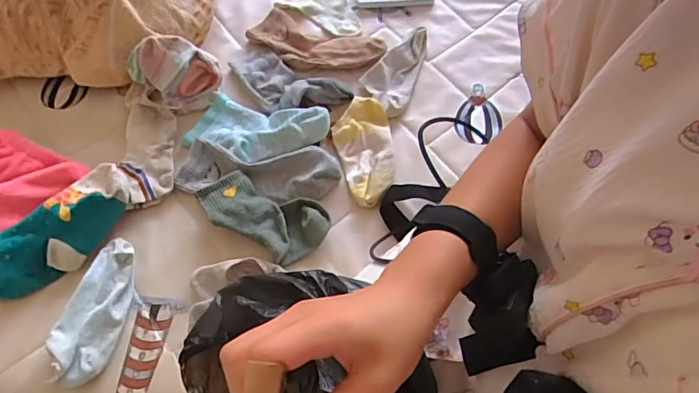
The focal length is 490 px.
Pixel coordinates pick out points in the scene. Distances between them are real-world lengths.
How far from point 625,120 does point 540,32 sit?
0.12 m

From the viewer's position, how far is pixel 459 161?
2.225 feet

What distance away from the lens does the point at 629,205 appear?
24.5cm

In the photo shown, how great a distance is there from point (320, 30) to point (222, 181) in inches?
12.10

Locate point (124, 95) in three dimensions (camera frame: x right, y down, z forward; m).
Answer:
(-0.331, -0.150, 0.726)

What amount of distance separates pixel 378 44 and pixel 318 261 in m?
0.34

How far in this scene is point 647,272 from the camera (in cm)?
25.7

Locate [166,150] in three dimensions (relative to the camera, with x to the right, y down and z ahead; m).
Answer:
(-0.251, -0.063, 0.672)

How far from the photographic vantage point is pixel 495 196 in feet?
1.19

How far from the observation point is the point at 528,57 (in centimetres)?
36.6

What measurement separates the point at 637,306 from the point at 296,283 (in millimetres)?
284

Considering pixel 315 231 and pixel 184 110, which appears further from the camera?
pixel 184 110

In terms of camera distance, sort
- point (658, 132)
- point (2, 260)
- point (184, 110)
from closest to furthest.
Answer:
point (658, 132) < point (2, 260) < point (184, 110)

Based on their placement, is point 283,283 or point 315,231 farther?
point 315,231

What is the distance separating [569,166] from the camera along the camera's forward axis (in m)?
0.28

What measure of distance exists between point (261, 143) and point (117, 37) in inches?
9.49

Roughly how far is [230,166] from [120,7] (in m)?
0.26

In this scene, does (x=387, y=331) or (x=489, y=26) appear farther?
(x=489, y=26)

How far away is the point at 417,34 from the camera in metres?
0.76

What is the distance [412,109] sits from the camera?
719 millimetres

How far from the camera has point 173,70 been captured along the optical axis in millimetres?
663

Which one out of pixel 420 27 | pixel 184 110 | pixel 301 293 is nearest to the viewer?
pixel 301 293

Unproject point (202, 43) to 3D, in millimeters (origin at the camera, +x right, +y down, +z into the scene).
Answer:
(-224, -234, 751)
